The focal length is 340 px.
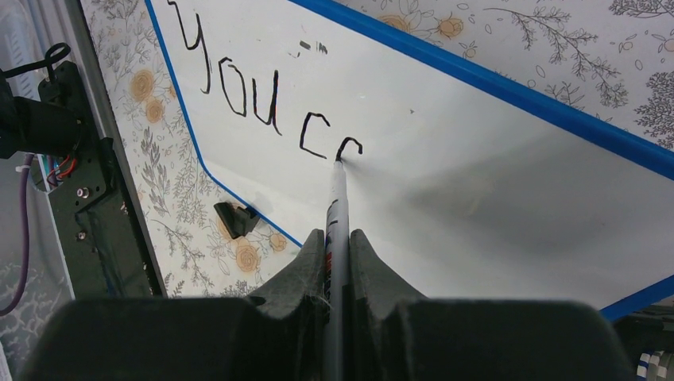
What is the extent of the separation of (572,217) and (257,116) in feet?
0.576

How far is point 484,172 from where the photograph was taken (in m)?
0.140

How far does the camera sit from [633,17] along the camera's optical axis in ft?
0.828

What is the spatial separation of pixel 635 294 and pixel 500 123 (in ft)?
0.287

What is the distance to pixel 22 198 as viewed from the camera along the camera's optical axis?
46.8cm

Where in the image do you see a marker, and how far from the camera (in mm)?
(338, 190), 165 mm

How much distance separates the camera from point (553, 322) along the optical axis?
0.105ft

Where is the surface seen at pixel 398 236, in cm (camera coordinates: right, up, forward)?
(3.5, -2.6, 20.9)

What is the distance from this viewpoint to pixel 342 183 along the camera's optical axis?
171 millimetres

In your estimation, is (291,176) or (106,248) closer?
(291,176)

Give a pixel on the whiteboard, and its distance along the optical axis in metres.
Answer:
(493, 182), 0.140 metres

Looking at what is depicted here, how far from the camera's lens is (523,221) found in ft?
0.468

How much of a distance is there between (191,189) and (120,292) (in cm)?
15.9

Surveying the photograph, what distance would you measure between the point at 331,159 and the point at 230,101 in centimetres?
8.1

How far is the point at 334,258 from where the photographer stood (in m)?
0.120

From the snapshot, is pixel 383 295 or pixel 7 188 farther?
pixel 7 188

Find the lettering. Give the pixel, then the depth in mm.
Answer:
(238, 95), 214 mm

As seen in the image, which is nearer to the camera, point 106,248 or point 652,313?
point 652,313

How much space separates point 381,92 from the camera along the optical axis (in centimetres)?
14.6

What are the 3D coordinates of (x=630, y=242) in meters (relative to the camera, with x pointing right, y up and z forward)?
(0.103, -0.017, 0.121)
